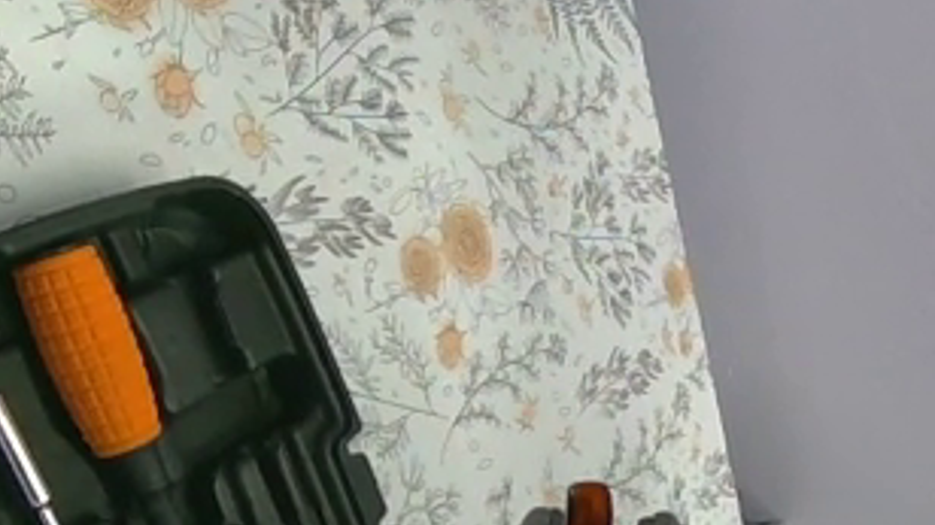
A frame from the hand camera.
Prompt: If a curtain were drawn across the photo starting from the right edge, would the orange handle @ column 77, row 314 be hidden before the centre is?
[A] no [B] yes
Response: [A] no

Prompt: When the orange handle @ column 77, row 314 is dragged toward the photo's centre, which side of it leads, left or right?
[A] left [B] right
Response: [B] right

